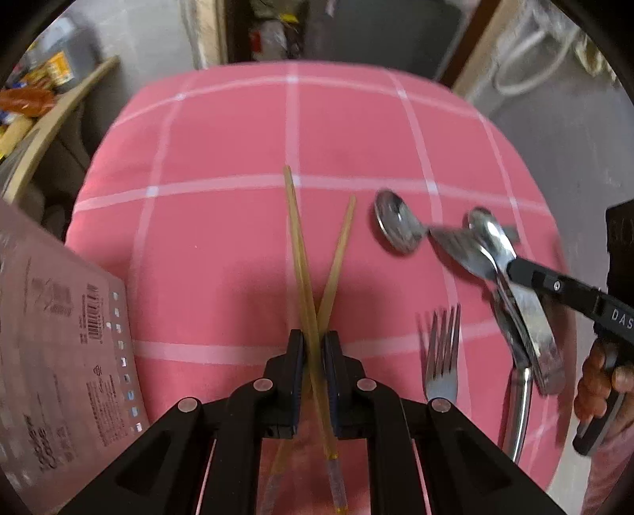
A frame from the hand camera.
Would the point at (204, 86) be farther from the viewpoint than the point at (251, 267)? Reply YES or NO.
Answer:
YES
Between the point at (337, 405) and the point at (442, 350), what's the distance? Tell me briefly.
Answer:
My estimate is 3.7 in.
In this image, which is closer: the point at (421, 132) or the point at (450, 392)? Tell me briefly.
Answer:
That's the point at (450, 392).
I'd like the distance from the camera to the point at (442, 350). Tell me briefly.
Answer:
Approximately 5.2 in.
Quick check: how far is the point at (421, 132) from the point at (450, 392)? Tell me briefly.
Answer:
Approximately 8.0 in.
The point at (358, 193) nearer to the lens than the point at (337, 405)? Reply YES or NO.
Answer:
NO
